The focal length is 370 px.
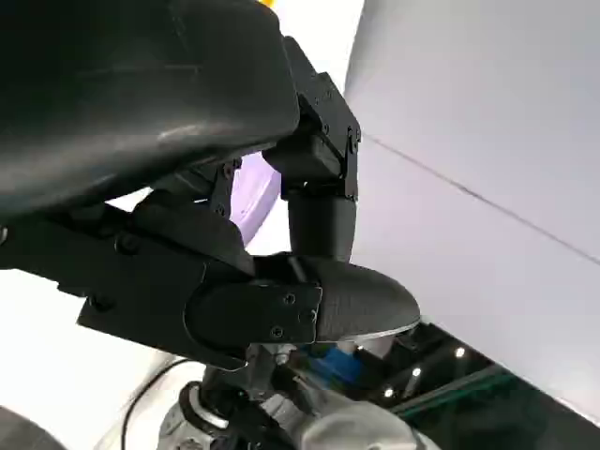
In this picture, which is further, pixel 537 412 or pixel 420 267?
pixel 537 412

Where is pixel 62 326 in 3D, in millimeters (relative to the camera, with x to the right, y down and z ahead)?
(-169, 70, 254)

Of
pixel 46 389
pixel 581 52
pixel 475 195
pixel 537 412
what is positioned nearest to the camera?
pixel 46 389

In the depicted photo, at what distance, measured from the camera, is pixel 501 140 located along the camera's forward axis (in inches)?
20.77

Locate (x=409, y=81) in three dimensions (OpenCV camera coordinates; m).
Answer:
(0.155, -0.217, 0.547)

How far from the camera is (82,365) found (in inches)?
11.53

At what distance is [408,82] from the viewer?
549 millimetres

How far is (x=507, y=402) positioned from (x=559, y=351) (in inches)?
81.20

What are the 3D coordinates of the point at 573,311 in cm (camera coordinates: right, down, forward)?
(45.8, 14.6, 62.3)

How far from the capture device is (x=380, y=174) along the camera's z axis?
0.66 metres

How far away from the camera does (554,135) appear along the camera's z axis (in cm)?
48.8

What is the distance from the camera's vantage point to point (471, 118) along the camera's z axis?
0.53 meters

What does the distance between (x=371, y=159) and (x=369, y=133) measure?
0.05 meters

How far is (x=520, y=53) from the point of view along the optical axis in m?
0.46

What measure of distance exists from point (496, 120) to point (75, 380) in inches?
22.56

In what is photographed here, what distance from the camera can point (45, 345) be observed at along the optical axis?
0.809 feet

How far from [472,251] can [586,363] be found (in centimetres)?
30.5

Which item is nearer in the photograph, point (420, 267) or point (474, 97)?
point (474, 97)

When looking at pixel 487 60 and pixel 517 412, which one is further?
pixel 517 412

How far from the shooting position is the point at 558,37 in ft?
1.41

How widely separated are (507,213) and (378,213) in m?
0.22

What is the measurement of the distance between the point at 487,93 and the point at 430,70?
83 mm

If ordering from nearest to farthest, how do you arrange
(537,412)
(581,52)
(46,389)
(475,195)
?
1. (46,389)
2. (581,52)
3. (475,195)
4. (537,412)
